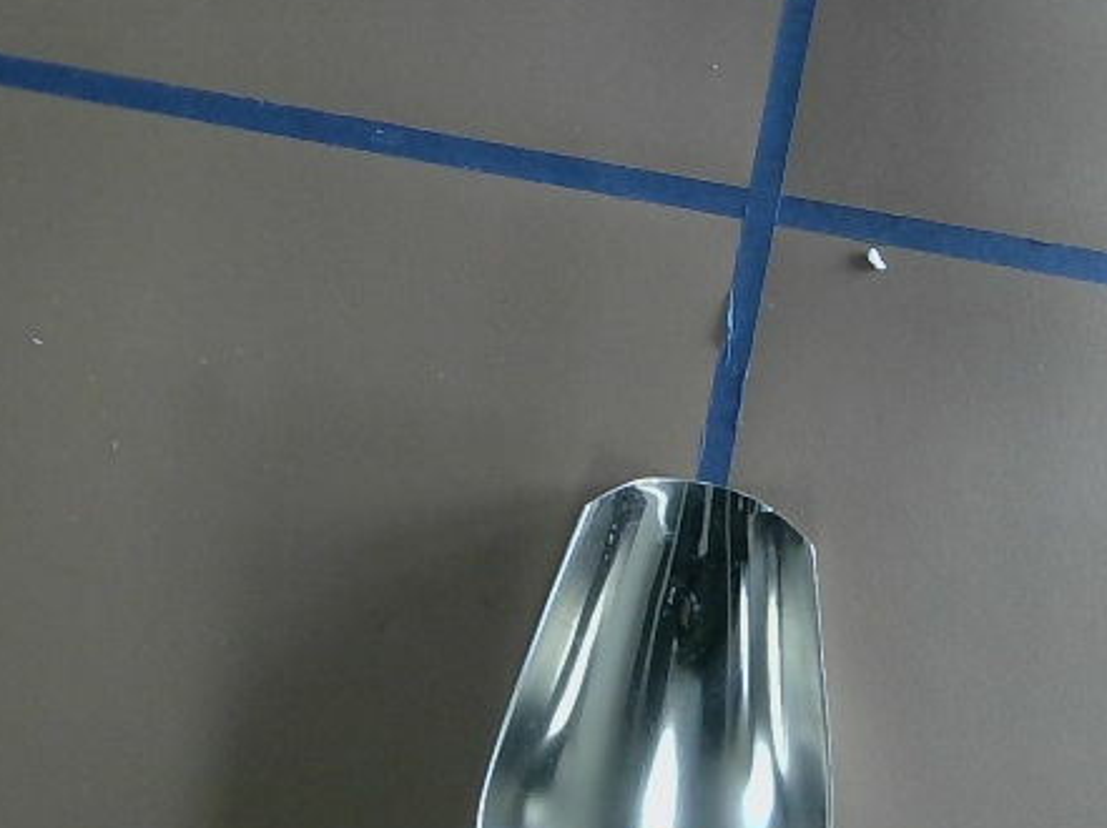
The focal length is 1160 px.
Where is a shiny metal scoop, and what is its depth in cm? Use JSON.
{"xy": [656, 799], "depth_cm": 33.5}
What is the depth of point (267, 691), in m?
0.358
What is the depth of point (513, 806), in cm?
32.7
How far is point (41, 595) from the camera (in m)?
0.358
